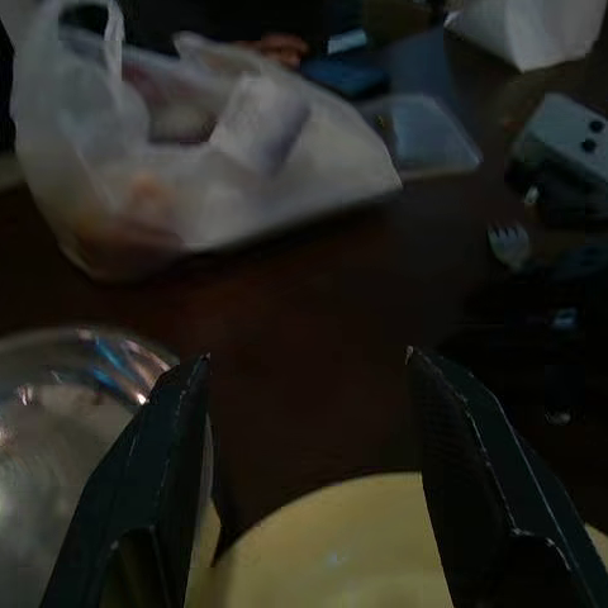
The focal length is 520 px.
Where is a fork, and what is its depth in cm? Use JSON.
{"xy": [509, 245], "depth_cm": 35.0}
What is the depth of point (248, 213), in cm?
36.9
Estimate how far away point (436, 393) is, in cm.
9.0
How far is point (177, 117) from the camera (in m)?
0.451
